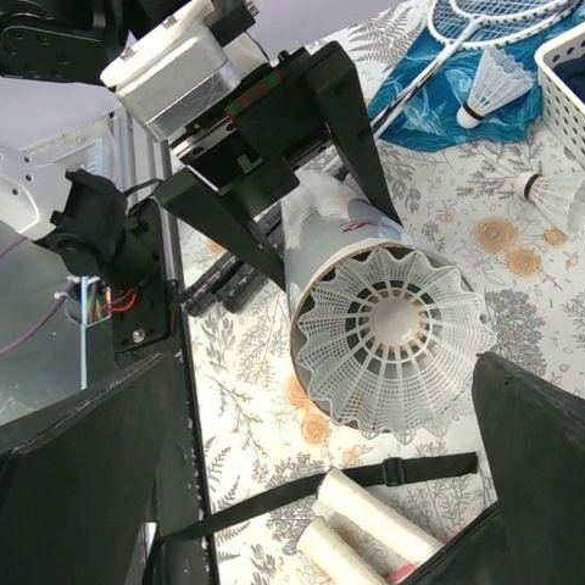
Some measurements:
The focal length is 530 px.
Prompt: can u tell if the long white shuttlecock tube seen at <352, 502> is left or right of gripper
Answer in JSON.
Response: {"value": "right"}

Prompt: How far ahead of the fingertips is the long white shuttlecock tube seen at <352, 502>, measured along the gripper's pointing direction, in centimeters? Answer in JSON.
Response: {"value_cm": 6.1}

